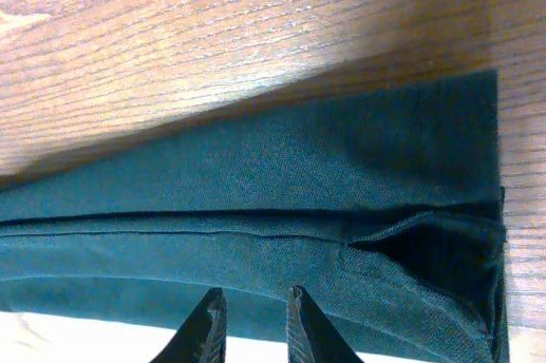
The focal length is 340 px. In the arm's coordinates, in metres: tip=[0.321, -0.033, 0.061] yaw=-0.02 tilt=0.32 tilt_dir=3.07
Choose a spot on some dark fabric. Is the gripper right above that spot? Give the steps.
Dark fabric: at (330, 195)
Going straight down, the gripper lands at: (304, 208)
Gap right in the image ~ 0.010 m
Gap up in the image ~ 0.008 m
Image right, in the arm's axes = (cos(yaw), sin(yaw)) = (cos(-0.02), sin(-0.02)) = (1.000, -0.020)
Image up, in the arm's axes = (-sin(yaw), cos(yaw)) = (0.020, 1.000)
Move = gap right * image right + gap up * image up = 0.010 * (1.000, -0.020) + 0.008 * (0.020, 1.000) = (0.010, 0.008) m
Target = tip + move = (0.321, -0.033) + (0.010, 0.008) = (0.331, -0.025) m
Distance to move = sqrt(0.010**2 + 0.008**2) = 0.013 m
Lined up (within 0.02 m)? 0.013 < 0.02, so yes
